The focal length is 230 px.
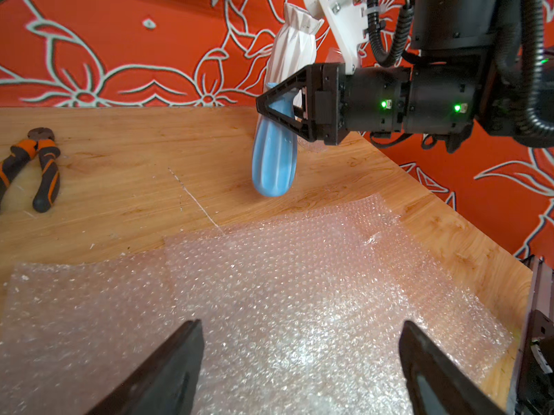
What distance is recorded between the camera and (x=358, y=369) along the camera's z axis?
25.3 cm

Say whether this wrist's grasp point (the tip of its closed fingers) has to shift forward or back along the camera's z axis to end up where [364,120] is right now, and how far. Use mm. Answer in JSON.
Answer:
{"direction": "forward", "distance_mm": 106}

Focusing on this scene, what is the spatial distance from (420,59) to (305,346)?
0.938ft

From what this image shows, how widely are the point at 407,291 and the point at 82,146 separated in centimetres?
53.6

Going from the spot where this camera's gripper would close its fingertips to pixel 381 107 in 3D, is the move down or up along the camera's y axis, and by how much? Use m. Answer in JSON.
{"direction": "up", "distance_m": 0.129}

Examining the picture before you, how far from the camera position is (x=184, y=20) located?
456 mm

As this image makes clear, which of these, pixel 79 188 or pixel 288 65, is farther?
pixel 288 65

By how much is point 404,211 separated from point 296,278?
1.045 feet

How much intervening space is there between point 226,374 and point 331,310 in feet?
0.444

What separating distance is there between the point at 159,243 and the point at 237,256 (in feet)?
0.312

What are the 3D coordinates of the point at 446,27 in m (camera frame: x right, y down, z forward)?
(0.125, -0.124, 0.154)

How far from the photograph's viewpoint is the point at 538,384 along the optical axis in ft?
0.914

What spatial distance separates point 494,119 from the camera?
163mm

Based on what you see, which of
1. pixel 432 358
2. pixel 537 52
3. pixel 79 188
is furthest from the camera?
pixel 79 188

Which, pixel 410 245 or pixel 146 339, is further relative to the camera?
pixel 410 245

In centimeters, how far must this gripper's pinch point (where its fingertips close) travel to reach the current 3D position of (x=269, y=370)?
17.5

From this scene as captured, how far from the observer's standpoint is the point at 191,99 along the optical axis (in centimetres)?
55.6

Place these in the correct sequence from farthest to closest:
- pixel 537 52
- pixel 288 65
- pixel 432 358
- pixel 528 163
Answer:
pixel 528 163 → pixel 288 65 → pixel 537 52 → pixel 432 358

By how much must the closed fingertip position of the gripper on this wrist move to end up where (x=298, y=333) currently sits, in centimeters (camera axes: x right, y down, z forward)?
(1.5, 8.6, 16.9)

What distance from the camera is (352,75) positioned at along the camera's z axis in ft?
0.655

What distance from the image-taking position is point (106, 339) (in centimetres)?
22.8

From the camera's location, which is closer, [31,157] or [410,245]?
[31,157]

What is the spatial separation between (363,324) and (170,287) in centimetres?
23.3

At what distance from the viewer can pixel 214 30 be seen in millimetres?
496

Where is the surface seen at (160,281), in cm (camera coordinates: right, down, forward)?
(-12.5, 7.6, 27.3)

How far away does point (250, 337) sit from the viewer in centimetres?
25.3

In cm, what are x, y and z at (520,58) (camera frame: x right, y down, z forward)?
(17.2, -9.8, 14.2)
